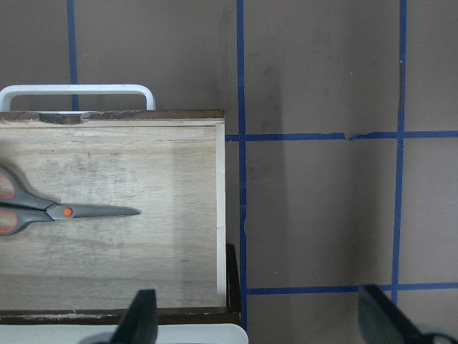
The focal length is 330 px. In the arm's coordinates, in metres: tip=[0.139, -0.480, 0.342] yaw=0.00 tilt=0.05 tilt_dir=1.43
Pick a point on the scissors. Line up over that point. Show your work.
Scissors: pixel (23, 208)
Spot straight below the gripper: (237, 200)
Error right in the image ≈ -0.248 m
Error up in the image ≈ 0.011 m (measured in the arm's xy plane; from this camera angle, the point appears below the landing spot)
Image right, in the arm's axes = (cos(yaw), sin(yaw)) = (cos(0.00), sin(0.00)) = (1.000, 0.000)
Image up, in the arm's axes = (-sin(yaw), cos(yaw)) = (0.000, 1.000)
Move = error right × image right + error up × image up = -0.248 × (1.000, 0.000) + 0.011 × (0.000, 1.000) = (-0.248, 0.011) m
Goal = tip + move = (0.139, -0.480) + (-0.248, 0.011) = (-0.109, -0.469) m
Distance to move = √((-0.248)² + 0.011²) = 0.248 m
Lined up already (within 0.02 m)? 0.248 ≥ 0.02, so no
